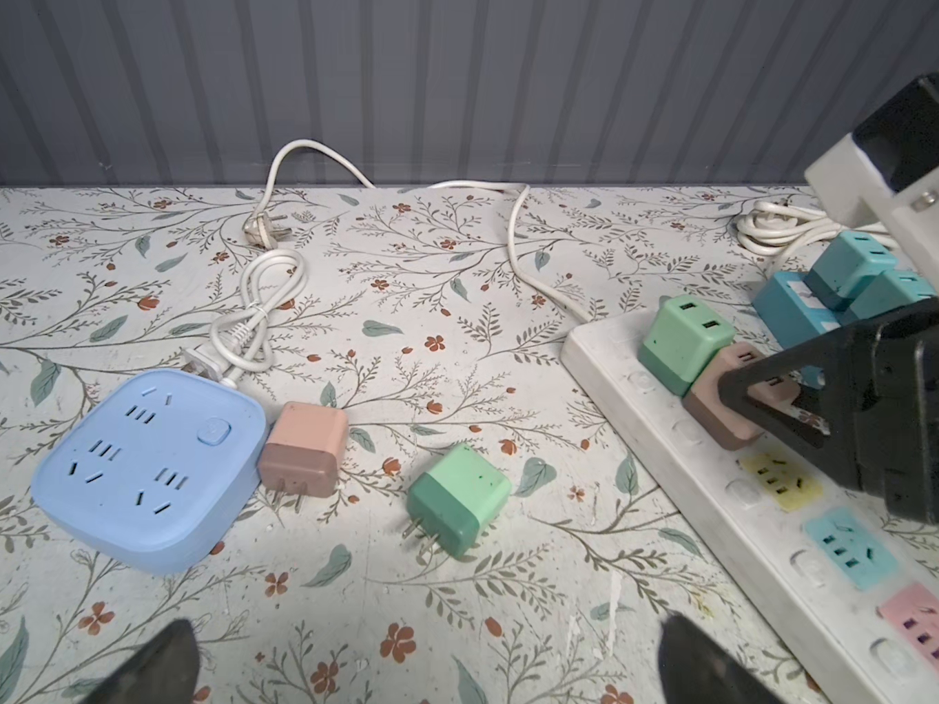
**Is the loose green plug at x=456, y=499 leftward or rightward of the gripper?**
Right

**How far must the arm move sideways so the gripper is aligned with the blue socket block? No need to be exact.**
Left 14 cm

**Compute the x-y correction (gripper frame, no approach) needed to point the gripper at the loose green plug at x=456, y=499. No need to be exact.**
Right 2 cm / down 8 cm

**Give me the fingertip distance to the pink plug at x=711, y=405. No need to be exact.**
25 cm

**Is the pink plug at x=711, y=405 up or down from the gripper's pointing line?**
Down

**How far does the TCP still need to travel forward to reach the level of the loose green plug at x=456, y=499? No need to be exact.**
13 cm

